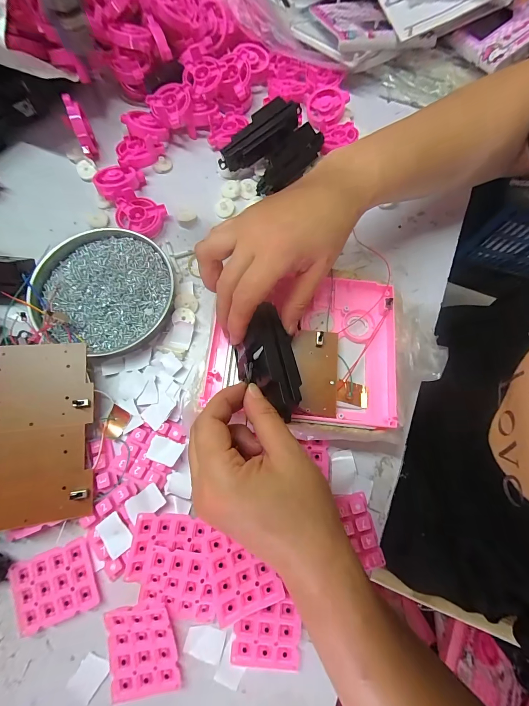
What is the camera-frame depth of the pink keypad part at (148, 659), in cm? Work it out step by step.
Edges: (135, 605), (148, 697)
Actual size across the line of sight: about 6.8 cm
Size in pixels = sqrt((148 - 135)^2 + (697 - 605)^2) = 93 px
Focal length: about 300 px
Depth = focal length * actual size / size in pixels = 300 * 6.8 / 93 = 21.9 cm
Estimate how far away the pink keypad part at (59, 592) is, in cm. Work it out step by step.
Edges: (14, 603), (94, 571)
Actual size across the line of sight: about 6.8 cm
Size in pixels = sqrt((94 - 14)^2 + (603 - 571)^2) = 86 px
Depth = focal length * actual size / size in pixels = 300 * 6.8 / 86 = 23.7 cm
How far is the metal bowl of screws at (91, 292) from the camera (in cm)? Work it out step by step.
Edges: (26, 292), (174, 292)
Actual size across the line of sight: about 15.0 cm
Size in pixels = 174 - 26 = 148 px
Depth = focal length * actual size / size in pixels = 300 * 15.0 / 148 = 30.4 cm
